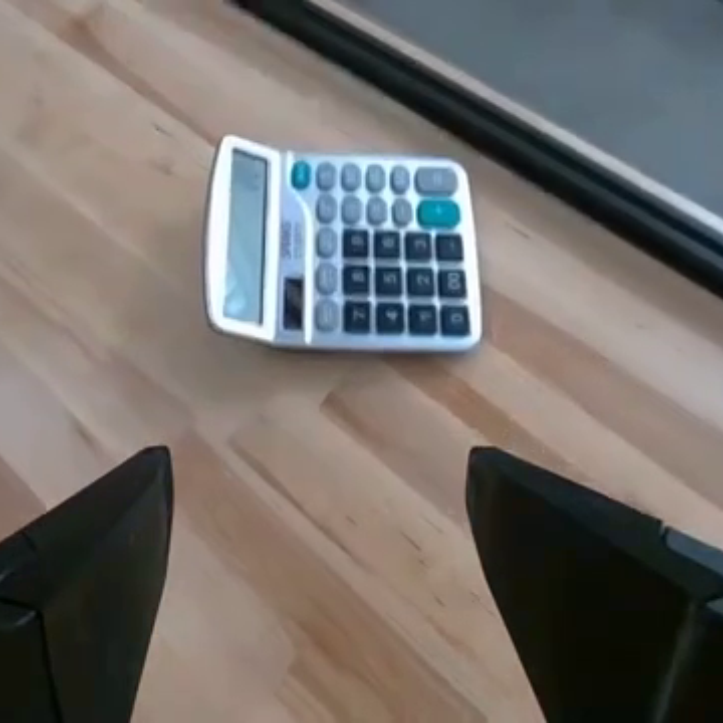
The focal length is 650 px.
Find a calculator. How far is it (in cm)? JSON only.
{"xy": [342, 244], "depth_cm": 35.4}
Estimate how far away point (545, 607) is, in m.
0.082
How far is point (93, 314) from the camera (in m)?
0.383
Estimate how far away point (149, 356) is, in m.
0.370
